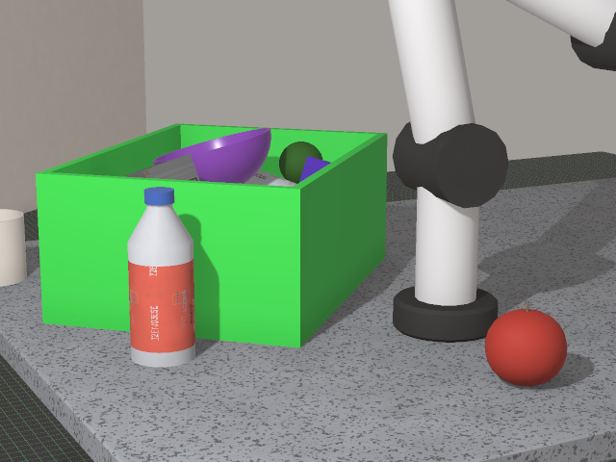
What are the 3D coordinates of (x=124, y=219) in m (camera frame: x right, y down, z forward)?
(-0.196, -0.012, 1.331)

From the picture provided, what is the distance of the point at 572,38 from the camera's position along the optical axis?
1.324 m

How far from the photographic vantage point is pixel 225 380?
120.8cm

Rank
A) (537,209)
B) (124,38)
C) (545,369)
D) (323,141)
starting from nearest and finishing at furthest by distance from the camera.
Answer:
(545,369) < (323,141) < (537,209) < (124,38)

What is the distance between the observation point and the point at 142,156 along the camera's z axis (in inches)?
62.79

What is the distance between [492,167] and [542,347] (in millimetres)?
228

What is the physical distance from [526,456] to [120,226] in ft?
1.700

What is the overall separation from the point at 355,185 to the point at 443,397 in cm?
39.7

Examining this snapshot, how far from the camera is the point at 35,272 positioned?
1.600 m

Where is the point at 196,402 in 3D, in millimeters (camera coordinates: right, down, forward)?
(-103, 159, 1150)

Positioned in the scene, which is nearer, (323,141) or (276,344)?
(276,344)

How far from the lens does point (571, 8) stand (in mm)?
1257

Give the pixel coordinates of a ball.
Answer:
(296, 160)

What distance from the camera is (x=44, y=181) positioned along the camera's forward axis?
1.349 meters

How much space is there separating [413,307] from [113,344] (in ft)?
1.057

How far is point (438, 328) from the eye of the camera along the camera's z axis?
1.319 metres

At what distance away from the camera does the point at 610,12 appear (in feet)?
4.131

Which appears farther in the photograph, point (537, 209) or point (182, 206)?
point (537, 209)
